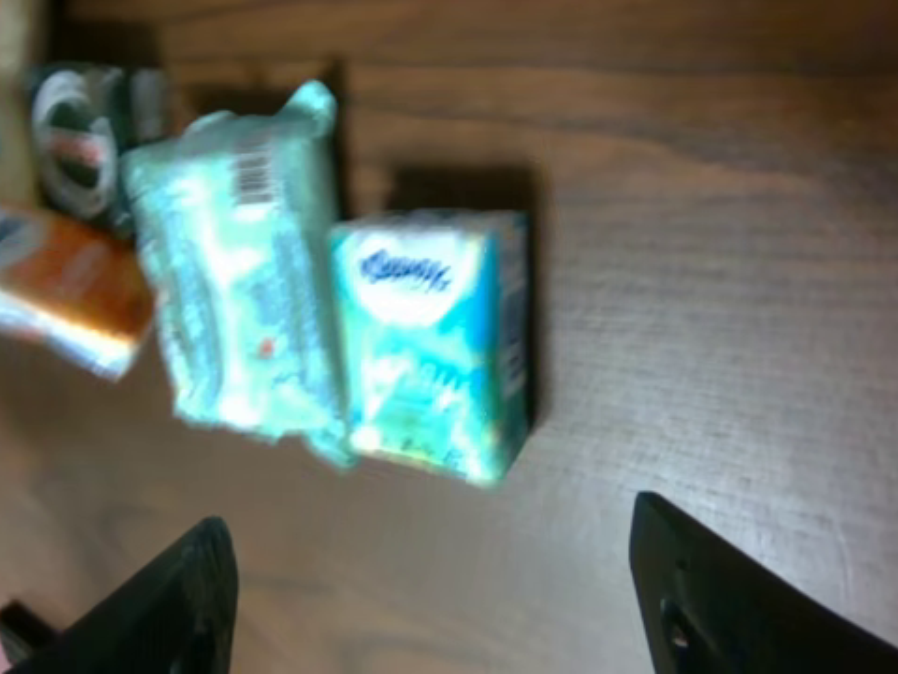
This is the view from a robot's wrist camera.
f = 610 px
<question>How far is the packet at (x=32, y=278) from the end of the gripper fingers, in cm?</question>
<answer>Approx. 20.0 centimeters.</answer>
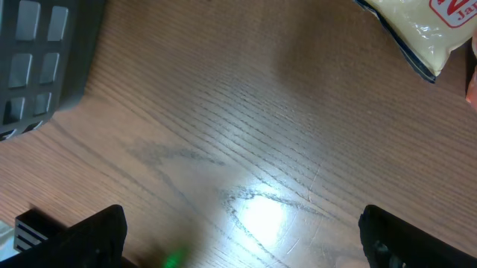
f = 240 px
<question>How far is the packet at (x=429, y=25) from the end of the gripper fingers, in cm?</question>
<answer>Approx. 14.5 centimeters.</answer>
